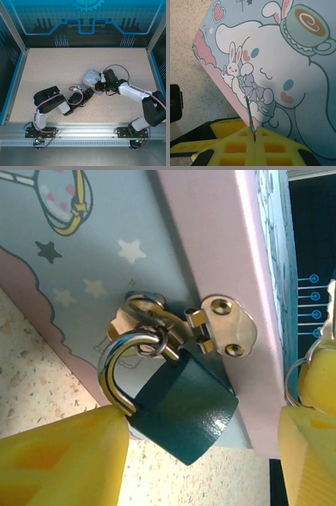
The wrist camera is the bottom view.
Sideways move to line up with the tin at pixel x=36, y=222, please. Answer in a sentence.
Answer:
Taken left-right from the claw, the tin at pixel x=36, y=222 is located 3.9 cm to the left.
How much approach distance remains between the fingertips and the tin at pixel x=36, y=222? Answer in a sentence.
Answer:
Looking down the gripper's axis, the fingertips are behind the tin at pixel x=36, y=222 by 0.8 cm.
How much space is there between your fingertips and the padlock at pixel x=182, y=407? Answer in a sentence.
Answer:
Distance from the claw tips to the padlock at pixel x=182, y=407 is estimated at 0.9 cm.
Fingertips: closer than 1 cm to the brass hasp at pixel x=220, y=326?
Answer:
no
